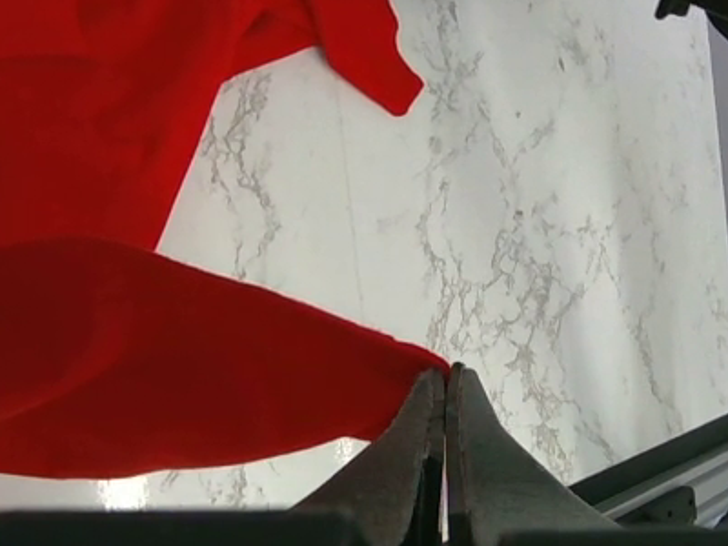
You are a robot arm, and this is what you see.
Distance (pixel column 333, row 20, pixel column 139, row 146) (centimeters) ... 15
depth at pixel column 563, row 153 (centimeters) ... 60
pixel column 228, row 170 depth (centimeters) ... 42
pixel column 368, row 197 vs pixel column 623, row 275 closest ... pixel column 368, row 197
depth of pixel column 139, row 146 (centimeters) ... 38
pixel column 370, row 193 depth (centimeters) ... 48
distance from camera to pixel column 333, row 20 (centimeters) ... 45
direct distance pixel column 370, row 193–pixel column 563, row 153 (centimeters) ... 21
